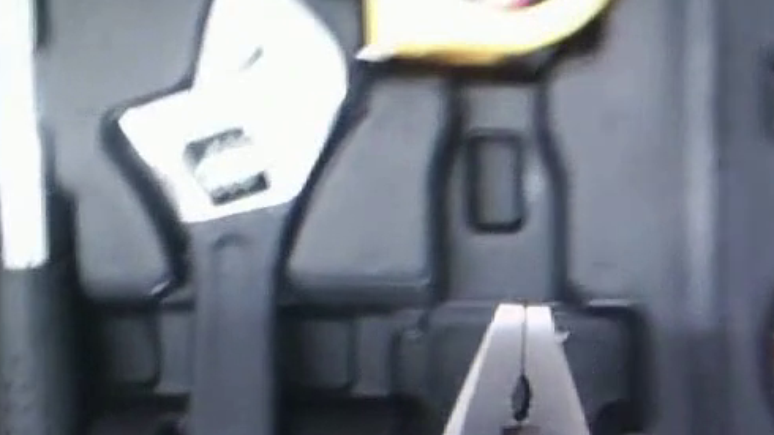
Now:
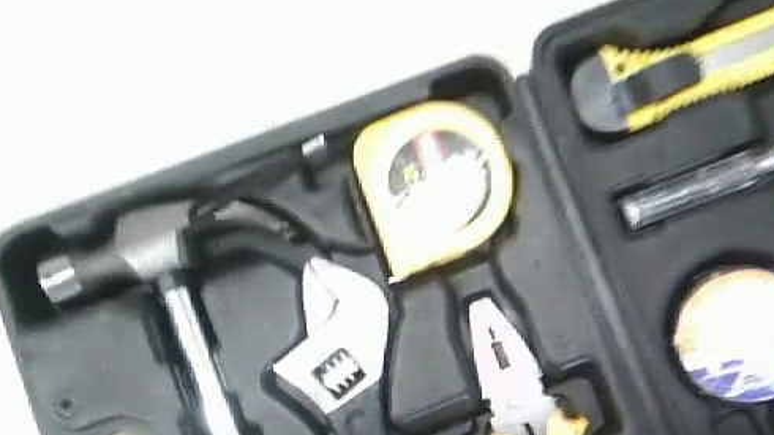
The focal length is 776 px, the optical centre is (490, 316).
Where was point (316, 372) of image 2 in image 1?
[190, 150]
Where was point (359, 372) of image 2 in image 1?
[260, 178]
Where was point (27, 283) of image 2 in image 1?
out of view
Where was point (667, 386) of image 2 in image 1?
[742, 395]
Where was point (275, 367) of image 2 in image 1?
[127, 116]
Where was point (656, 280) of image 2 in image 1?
out of view
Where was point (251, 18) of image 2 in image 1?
out of view
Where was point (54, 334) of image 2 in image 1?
out of view
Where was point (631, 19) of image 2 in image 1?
out of view
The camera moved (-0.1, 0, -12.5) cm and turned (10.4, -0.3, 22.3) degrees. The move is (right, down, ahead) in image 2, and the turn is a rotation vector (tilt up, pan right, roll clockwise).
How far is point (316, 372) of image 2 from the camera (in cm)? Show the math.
Same point in image 1: (190, 150)
Lens distortion: small
Without the rotation = (190, 150) rotated by (-10.4, 0.3, -22.3) degrees = (184, 413)
Shift in x = 184 - 316 = -132 px
Pixels from centre = 184 - 490 = -306 px
Depth = (focal length * move right - pixels from centre * move ahead) / shift = (776 * (-0.1) - (-306) * (-12.5)) / (-132) = (-77.6 - 3825) / (-132) = -3902.6 / (-132) = 29.6 cm
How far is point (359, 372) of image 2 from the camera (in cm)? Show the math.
Same point in image 1: (260, 178)
Lens distortion: small
Without the rotation = (260, 178) rotated by (-10.4, 0.3, -22.3) degrees = (258, 413)
Shift in x = 258 - 359 = -101 px
Pixels from centre = 258 - 490 = -232 px
Depth = (focal length * move right - pixels from centre * move ahead) / shift = (776 * (-0.1) - (-232) * (-12.5)) / (-101) = (-77.6 - 2900) / (-101) = -2977.6 / (-101) = 29.5 cm
